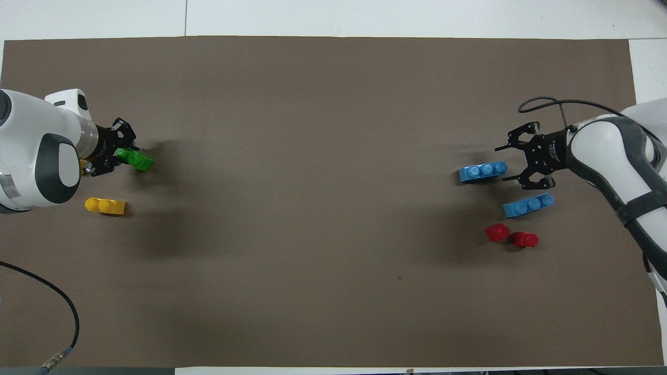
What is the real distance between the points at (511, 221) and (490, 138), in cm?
20.4
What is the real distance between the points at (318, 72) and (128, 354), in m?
0.80
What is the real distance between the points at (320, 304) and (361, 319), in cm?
10.1
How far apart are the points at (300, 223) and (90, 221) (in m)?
0.49
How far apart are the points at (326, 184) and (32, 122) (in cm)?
55.0
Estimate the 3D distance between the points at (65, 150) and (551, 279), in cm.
101.4
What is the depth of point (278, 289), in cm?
83.3
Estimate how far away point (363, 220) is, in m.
0.85
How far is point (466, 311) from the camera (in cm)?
82.3
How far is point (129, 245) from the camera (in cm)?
84.1
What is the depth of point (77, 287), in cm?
82.9
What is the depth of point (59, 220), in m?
0.85
